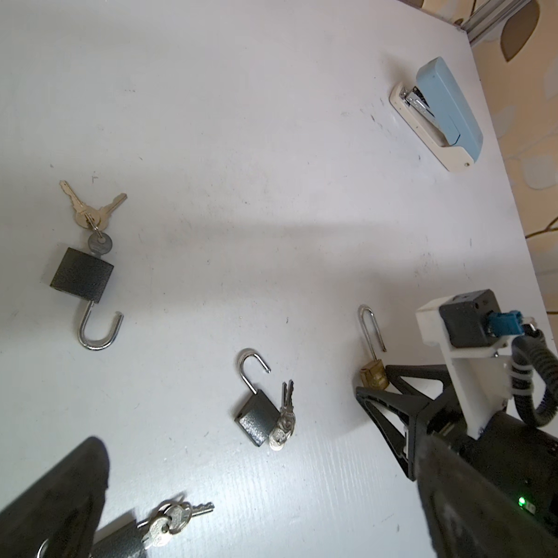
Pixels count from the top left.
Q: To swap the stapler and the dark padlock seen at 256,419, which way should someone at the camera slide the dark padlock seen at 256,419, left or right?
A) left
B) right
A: B) right
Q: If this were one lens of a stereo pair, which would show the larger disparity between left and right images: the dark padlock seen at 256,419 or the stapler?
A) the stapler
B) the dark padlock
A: B) the dark padlock
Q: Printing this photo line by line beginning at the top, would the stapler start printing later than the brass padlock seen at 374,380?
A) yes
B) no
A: B) no
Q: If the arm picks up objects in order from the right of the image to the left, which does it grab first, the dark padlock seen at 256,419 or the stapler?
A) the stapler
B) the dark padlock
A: A) the stapler
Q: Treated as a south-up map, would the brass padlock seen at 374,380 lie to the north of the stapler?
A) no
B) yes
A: B) yes
